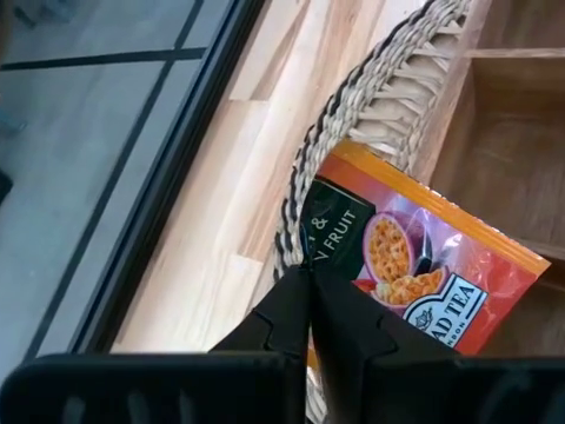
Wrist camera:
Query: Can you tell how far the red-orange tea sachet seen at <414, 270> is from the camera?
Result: 11 centimetres
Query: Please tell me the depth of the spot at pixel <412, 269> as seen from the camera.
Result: 11 centimetres
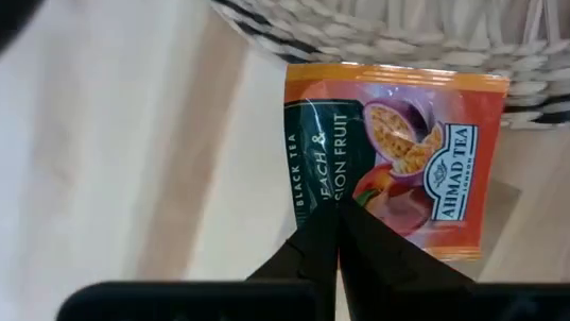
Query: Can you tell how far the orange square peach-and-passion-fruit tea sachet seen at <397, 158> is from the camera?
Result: 11 centimetres
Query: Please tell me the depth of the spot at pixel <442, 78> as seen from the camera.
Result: 11 centimetres
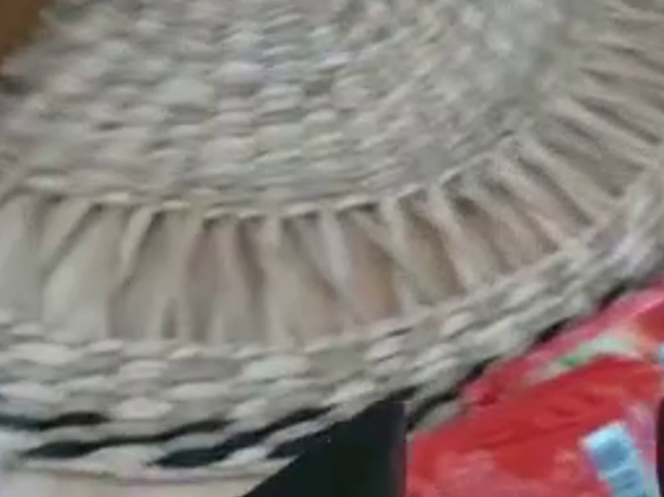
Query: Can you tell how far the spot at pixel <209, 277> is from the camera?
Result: 21 centimetres
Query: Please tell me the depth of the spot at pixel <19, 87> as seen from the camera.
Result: 23 centimetres
